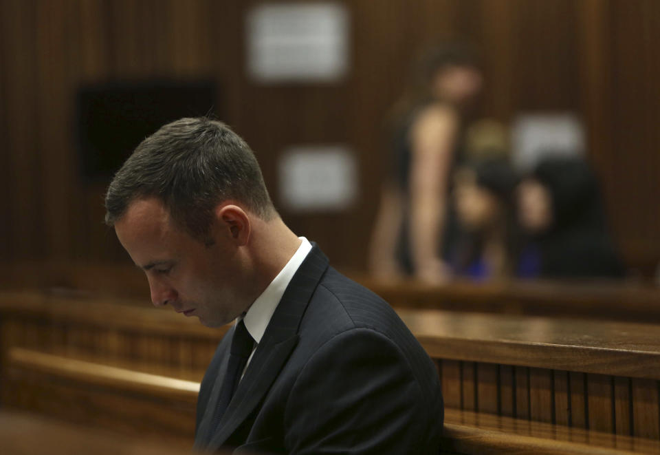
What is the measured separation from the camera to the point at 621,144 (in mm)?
9633

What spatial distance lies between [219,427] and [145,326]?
71.4 inches

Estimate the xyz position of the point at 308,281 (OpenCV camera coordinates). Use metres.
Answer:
(-0.03, 0.07, 2.27)

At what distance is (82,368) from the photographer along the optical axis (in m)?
4.11

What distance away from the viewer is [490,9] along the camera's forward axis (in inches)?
388

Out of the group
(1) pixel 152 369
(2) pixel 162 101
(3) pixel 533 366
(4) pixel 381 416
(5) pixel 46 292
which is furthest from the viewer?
(2) pixel 162 101

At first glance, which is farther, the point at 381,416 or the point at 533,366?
the point at 533,366

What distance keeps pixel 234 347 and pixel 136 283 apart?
4.94 metres

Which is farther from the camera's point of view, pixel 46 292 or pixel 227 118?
pixel 227 118

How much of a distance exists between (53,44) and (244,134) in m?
1.20

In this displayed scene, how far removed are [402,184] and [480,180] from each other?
0.48 meters

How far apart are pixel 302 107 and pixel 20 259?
185 centimetres

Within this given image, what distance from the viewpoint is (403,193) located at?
691 centimetres

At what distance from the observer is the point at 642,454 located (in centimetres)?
215

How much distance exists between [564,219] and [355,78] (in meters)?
3.96

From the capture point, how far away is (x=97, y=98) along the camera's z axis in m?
9.60

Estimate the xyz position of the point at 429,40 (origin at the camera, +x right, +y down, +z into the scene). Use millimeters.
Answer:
(570, -1073, 9867)

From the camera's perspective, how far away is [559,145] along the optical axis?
972cm

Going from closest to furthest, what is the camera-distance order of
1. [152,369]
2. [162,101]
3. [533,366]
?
[533,366] → [152,369] → [162,101]

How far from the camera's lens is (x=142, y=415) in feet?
12.1

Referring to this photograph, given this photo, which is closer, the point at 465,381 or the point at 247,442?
the point at 247,442

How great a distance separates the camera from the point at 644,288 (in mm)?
4754

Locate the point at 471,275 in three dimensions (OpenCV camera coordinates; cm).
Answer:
(63, 21, 765)
